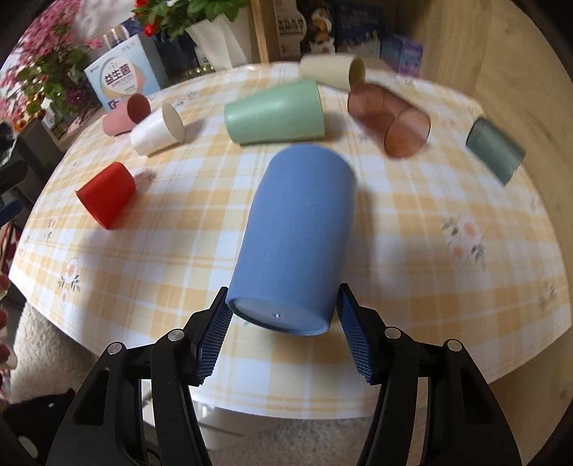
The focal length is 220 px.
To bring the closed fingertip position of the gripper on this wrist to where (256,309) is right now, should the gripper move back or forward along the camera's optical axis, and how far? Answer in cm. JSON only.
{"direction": "back", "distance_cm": 3.0}

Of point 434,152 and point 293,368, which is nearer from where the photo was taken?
point 293,368

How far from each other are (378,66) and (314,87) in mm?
497

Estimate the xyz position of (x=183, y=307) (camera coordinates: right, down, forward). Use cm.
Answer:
(-8.1, 5.6, 16.1)

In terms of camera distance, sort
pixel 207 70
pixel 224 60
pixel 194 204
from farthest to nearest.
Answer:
1. pixel 207 70
2. pixel 224 60
3. pixel 194 204

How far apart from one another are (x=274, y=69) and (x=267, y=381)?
520 millimetres

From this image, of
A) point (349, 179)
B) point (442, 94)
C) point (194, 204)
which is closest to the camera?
point (349, 179)

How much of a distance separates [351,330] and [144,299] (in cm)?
17.4

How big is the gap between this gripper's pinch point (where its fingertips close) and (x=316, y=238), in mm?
48

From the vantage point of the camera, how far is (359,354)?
0.241 feet

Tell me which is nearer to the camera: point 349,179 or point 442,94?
point 349,179

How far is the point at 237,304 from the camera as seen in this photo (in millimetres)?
101

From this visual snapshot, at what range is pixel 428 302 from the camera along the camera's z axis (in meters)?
0.143

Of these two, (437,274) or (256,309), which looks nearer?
(256,309)

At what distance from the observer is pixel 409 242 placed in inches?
6.70

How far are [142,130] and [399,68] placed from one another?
2.047 ft

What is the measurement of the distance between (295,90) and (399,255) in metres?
0.188

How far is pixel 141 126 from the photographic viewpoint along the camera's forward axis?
230mm

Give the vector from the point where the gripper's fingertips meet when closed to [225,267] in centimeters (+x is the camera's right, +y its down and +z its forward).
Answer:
(-4.8, -1.3, 4.6)

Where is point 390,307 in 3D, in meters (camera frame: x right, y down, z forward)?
(0.081, 0.052, 0.147)

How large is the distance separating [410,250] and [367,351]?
0.131 m

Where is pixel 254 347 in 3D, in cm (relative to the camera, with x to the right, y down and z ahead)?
(-2.0, 7.7, 14.4)

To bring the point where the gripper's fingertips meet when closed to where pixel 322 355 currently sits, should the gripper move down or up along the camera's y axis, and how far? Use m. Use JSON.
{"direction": "down", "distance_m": 0.044}

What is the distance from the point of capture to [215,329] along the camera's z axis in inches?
3.39

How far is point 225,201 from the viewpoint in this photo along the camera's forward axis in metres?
0.208

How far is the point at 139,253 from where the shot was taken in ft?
0.621

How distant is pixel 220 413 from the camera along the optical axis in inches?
4.74
